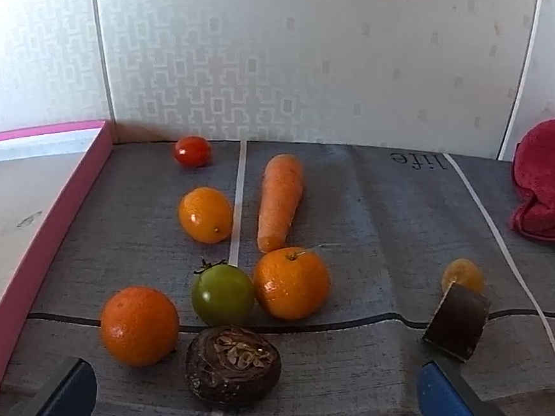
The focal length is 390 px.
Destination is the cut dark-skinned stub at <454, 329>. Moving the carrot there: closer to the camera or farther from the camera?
Closer.

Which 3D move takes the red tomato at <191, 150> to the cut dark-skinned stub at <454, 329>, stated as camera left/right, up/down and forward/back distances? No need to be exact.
Right: 15 centimetres; down: 12 centimetres; back: 14 centimetres.

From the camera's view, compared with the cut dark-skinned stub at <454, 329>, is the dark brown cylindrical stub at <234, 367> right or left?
Left.

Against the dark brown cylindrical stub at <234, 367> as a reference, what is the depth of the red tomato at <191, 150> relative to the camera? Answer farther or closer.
Farther.

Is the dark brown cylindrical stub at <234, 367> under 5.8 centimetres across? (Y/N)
Y.

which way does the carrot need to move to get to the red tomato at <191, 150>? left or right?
Left.

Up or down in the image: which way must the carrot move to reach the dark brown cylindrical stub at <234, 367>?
Down.

